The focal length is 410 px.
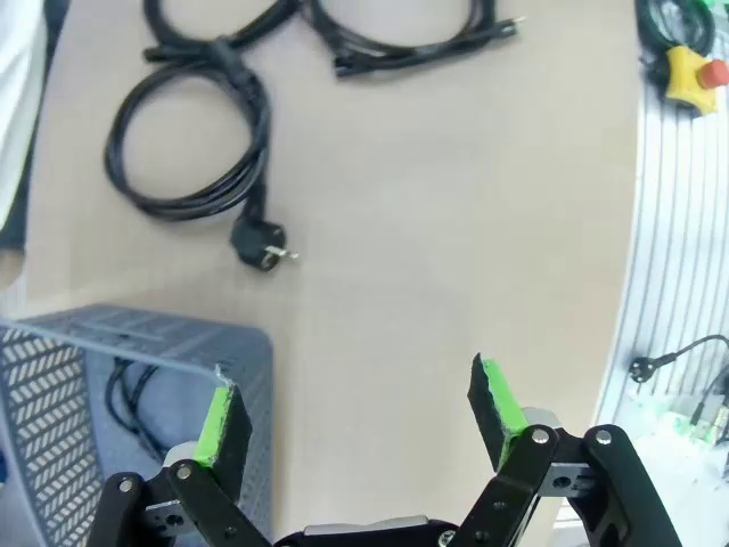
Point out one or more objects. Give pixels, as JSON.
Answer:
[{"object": "thin black cord", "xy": [127, 400]}, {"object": "red button", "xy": [714, 74]}]

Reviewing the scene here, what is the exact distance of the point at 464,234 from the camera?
0.321 metres

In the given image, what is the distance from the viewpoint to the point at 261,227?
0.990ft

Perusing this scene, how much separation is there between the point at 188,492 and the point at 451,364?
0.279 m

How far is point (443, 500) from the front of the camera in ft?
1.162

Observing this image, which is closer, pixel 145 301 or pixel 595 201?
pixel 595 201

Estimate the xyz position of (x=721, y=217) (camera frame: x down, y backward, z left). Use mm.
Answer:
(-92, -440, -524)

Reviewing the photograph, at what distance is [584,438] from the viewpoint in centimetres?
9.1

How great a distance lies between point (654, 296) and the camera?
18.26 inches

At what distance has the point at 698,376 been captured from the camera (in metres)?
0.470

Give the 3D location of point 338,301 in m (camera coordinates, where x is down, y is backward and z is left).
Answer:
(0.017, -0.332, 0.022)

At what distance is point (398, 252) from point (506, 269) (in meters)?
0.090

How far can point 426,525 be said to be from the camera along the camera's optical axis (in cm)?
7.4

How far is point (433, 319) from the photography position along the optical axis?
33.1 cm

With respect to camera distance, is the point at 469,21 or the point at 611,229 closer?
the point at 469,21

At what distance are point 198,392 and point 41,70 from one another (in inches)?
15.09

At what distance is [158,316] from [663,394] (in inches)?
25.25
